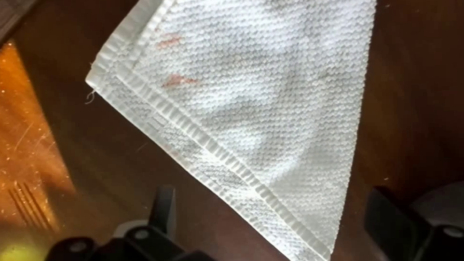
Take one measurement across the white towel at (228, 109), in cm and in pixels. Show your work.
Physical size: about 20.5 cm
Edge pixels: (95, 90), (356, 129)
Size in pixels = sqrt((356 - 95)^2 + (129 - 90)^2) = 264 px
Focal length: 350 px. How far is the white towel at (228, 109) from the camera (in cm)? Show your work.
Depth = focal length * physical size / size in pixels = 350 * 20.5 / 264 = 27.2 cm
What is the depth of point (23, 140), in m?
0.30
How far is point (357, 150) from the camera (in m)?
0.29
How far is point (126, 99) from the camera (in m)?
0.28
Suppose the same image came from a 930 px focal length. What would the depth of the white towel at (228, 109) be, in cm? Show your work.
Depth = focal length * physical size / size in pixels = 930 * 20.5 / 264 = 72.2 cm
